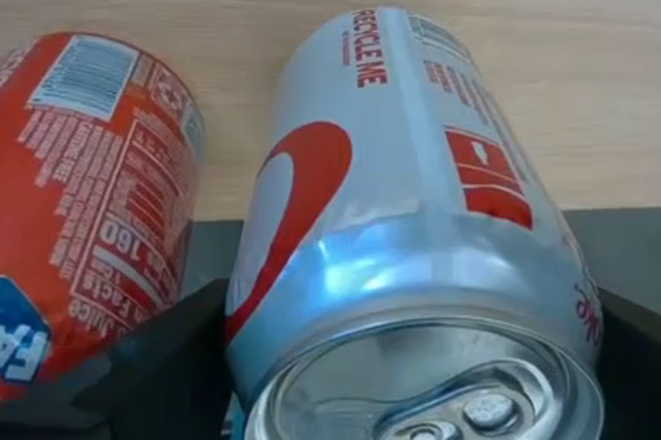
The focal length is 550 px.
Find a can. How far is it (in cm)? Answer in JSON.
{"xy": [415, 330], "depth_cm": 7.9}
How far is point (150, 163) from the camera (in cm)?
13.1
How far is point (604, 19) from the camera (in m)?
0.180
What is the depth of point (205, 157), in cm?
19.4
